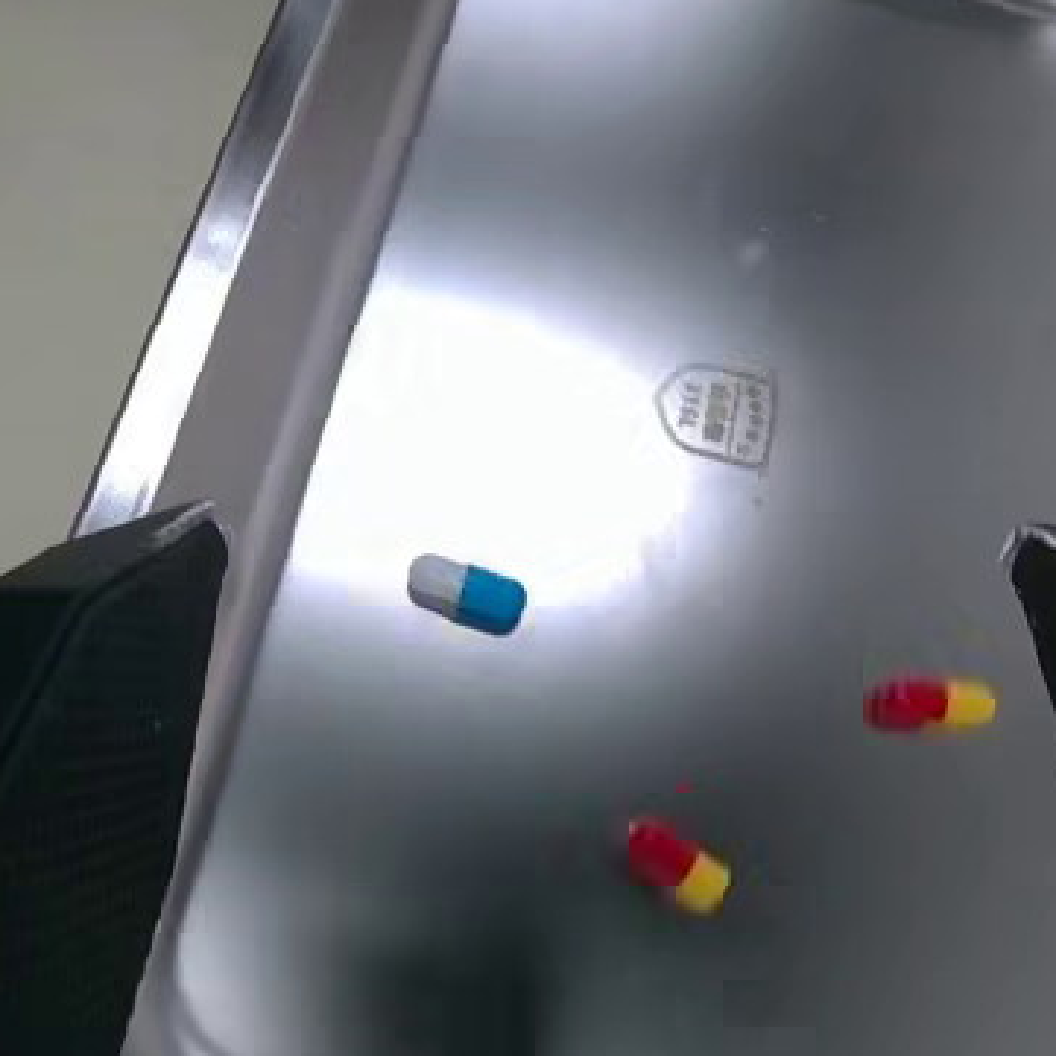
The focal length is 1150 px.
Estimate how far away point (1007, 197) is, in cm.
25.4
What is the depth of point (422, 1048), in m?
0.174
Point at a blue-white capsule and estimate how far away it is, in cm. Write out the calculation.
Position in the image: (481, 598)
Edges: (411, 573), (518, 613)
Size in the image = √((518 - 411)² + (613 - 573)²) = 114 px
Physical size ≈ 2.0 cm
Depth = focal length · physical size / size in the image = 1150 · 2.0 / 114 = 20.2 cm
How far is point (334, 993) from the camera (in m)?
0.174
